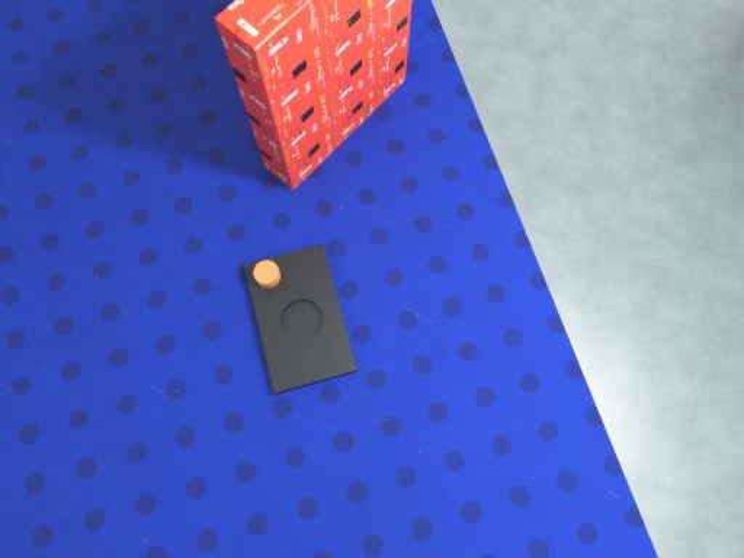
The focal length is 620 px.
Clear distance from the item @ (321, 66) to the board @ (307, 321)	7 centimeters
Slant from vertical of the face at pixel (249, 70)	0°
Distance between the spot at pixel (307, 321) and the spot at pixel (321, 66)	24 centimeters
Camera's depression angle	73°
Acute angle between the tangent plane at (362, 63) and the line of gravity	0°
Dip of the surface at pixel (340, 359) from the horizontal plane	0°
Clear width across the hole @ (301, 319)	4 centimeters
